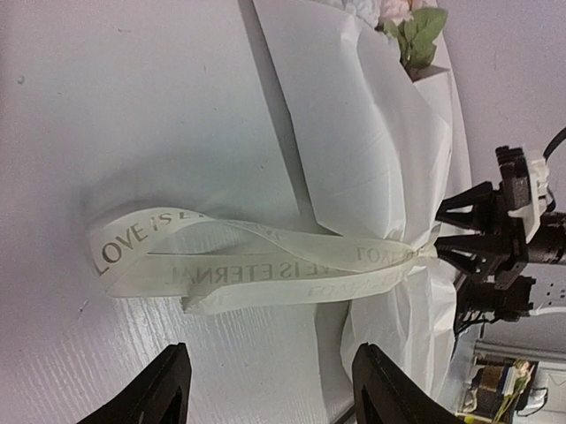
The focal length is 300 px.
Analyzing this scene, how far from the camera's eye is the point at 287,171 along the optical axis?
214mm

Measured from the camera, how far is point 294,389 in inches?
8.50

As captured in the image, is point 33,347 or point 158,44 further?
point 158,44

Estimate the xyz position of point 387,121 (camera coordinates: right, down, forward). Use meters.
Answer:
(0.067, -0.051, 0.167)

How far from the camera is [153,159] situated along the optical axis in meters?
0.151

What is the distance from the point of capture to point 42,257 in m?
0.111

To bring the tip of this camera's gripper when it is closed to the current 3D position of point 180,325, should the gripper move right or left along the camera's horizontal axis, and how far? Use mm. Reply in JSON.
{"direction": "left", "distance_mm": 55}

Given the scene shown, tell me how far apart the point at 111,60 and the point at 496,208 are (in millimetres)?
334

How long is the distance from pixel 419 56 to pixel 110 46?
24.4 centimetres

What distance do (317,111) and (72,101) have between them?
14.1 centimetres

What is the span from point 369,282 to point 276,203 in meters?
0.082

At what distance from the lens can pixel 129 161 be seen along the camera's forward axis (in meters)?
0.142

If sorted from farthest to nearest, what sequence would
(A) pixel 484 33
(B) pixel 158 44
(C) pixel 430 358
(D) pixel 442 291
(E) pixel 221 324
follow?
(A) pixel 484 33 > (D) pixel 442 291 > (C) pixel 430 358 > (E) pixel 221 324 > (B) pixel 158 44

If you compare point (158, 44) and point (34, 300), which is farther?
point (158, 44)

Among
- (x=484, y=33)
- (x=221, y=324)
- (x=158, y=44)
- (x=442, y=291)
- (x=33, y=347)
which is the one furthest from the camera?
(x=484, y=33)

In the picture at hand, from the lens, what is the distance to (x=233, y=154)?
0.185 meters

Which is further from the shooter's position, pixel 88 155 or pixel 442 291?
pixel 442 291

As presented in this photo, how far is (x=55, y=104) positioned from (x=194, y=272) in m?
0.118

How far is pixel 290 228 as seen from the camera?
0.706ft

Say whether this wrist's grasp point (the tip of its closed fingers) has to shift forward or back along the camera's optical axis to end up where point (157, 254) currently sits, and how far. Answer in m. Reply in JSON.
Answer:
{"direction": "forward", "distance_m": 0.058}

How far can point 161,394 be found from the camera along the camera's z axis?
0.068 m

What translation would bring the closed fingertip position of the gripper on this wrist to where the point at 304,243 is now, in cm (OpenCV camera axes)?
(1.7, -2.9, 8.9)

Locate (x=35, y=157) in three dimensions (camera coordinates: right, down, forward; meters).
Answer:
(-0.113, -0.023, 0.110)

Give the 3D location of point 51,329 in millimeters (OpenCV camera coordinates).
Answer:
(-109, 60, 110)

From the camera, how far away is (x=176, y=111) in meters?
0.159

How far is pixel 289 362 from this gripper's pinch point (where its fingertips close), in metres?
0.137

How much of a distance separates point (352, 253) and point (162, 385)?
0.137 m
